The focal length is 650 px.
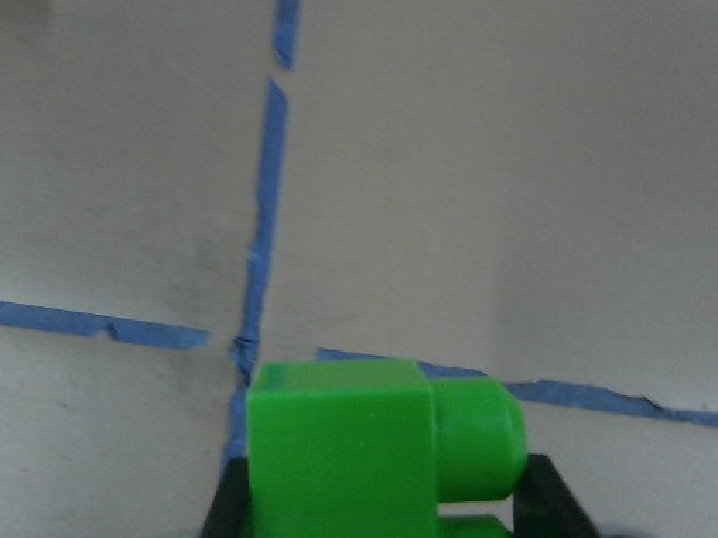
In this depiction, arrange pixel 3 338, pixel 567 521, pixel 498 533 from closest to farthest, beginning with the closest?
pixel 567 521
pixel 498 533
pixel 3 338

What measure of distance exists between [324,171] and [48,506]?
0.604 feet

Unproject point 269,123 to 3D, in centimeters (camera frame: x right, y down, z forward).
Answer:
(-3.8, -6.2, 27.5)

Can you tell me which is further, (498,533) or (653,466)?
(653,466)

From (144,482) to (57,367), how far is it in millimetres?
61

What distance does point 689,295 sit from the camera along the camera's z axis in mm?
285

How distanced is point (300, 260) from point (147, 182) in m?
0.07

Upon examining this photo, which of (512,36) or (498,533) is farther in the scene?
(512,36)

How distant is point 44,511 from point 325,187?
0.599ft

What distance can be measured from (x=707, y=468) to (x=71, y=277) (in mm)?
284

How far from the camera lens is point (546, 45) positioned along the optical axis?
27.8 centimetres

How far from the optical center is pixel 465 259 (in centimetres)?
28.0

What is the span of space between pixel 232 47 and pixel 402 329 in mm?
140

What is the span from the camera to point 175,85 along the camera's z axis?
0.27 metres

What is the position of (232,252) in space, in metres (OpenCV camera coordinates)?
(-0.054, -0.007, 0.276)

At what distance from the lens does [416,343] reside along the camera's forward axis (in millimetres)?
280

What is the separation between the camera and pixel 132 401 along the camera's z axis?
0.908 ft

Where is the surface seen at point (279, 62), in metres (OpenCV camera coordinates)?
(-0.034, -0.088, 0.274)

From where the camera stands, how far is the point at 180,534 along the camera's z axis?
0.908 feet

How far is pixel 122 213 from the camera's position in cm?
27.4

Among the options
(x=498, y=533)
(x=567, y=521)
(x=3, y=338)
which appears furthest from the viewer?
(x=3, y=338)

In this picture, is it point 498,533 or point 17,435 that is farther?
point 17,435

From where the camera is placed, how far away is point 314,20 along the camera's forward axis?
0.899 ft
